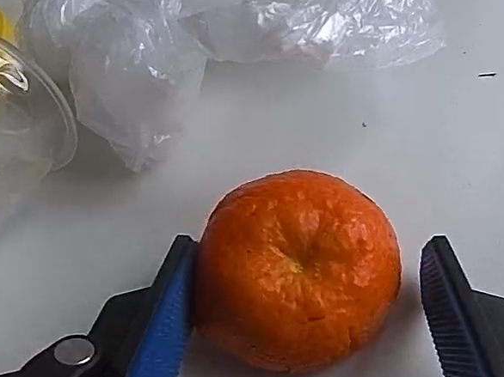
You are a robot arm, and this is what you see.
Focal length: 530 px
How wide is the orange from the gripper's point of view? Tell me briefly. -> I'd say 4.2 centimeters.
